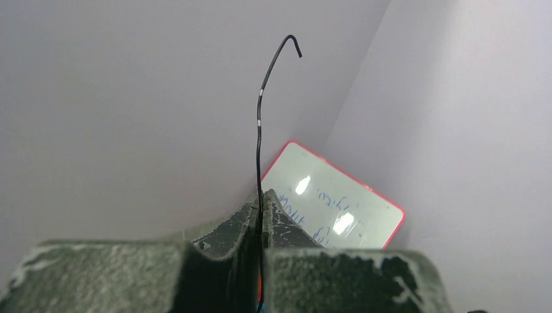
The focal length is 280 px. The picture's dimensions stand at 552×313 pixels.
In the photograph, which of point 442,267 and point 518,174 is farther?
point 442,267

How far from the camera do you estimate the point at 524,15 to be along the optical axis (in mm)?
617

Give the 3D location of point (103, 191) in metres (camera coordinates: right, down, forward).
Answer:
(-0.372, 0.072, 0.603)

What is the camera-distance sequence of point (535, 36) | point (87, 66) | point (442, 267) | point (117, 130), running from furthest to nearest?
point (442, 267)
point (535, 36)
point (117, 130)
point (87, 66)

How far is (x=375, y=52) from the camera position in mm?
869

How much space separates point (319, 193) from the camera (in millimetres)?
859

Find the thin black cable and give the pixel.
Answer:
(259, 132)

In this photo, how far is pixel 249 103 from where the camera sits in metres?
0.728

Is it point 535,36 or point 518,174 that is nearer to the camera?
point 535,36

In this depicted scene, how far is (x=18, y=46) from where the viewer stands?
1.294 feet

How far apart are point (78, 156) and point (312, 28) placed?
60.4 cm

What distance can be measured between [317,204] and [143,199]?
48.3 centimetres

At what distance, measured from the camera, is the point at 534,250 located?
0.660m

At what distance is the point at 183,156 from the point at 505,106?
0.780 metres

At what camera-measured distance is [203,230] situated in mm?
858

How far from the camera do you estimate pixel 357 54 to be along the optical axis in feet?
2.908

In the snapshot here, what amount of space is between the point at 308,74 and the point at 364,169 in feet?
1.243

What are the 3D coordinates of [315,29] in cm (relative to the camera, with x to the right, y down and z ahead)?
(10.4, -33.2, 72.5)
